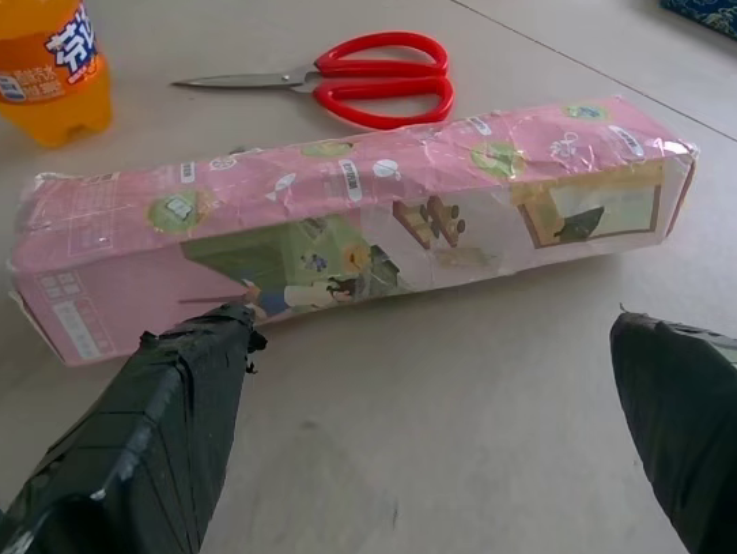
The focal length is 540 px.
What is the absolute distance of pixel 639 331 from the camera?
3.60 inches

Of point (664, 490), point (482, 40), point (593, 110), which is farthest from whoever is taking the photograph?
point (482, 40)

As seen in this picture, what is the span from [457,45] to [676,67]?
5.95 inches

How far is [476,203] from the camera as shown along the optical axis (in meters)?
0.216

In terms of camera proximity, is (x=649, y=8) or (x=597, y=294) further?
(x=649, y=8)

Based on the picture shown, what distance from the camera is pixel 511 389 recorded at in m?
0.226

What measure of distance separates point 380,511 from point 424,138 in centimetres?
15.2

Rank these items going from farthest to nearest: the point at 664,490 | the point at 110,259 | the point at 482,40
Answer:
1. the point at 482,40
2. the point at 110,259
3. the point at 664,490

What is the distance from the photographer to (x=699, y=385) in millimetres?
74

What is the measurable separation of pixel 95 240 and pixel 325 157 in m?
0.092

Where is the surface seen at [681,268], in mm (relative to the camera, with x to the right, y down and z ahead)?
(157, -4, 266)

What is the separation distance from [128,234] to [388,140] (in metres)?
0.110

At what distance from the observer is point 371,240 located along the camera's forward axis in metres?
0.215

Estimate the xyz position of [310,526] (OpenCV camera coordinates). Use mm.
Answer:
(-21, 91, 194)

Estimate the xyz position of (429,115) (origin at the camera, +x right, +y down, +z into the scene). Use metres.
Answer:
(0.035, -0.094, 0.313)

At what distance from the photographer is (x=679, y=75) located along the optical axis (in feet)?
1.181

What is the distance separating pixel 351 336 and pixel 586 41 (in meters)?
0.288

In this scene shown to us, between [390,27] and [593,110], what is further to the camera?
[390,27]

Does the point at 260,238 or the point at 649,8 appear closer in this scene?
the point at 260,238

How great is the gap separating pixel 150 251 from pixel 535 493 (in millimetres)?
169

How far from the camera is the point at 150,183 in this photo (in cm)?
21.3

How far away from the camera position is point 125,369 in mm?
74

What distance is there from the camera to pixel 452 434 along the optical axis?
8.45 inches
